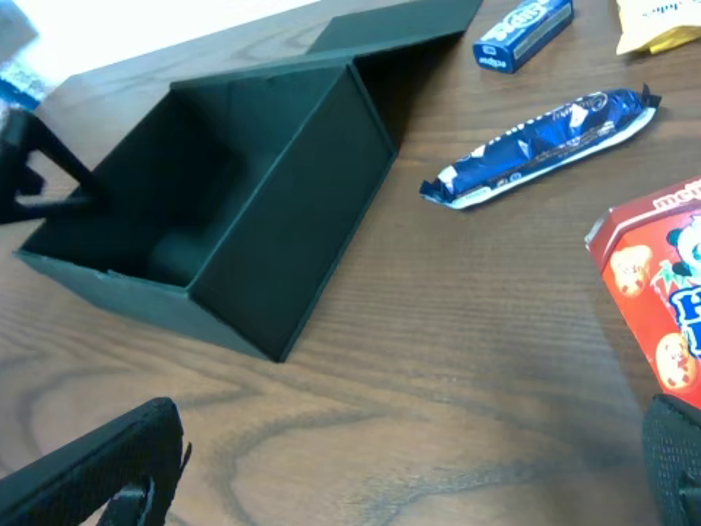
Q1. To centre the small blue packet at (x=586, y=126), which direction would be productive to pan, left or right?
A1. right

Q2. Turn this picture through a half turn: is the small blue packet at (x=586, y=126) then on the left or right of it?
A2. left

